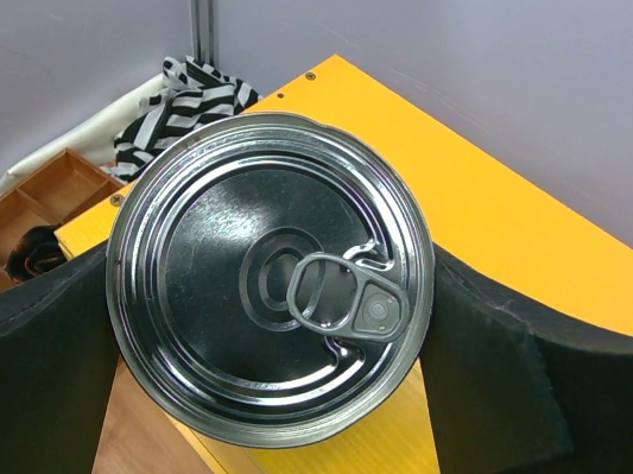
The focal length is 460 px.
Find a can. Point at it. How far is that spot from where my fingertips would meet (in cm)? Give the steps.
Where the fingertips would meet: at (272, 246), depth ≈ 14.9 cm
Can: at (270, 265), depth ≈ 11.8 cm
Forward = object depth − fingertip depth = 11.8 − 14.9 = -3.1 cm
Right of the fingertips ≈ 0.1 cm
Down from the fingertips ≈ 0.1 cm
Straight-line distance = √(forward² + right² + down²) = √((-3.1)² + 0.1² + 0.1²) = 3.1 cm
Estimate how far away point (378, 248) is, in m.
0.117
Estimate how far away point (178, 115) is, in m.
0.727
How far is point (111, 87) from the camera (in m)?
0.688
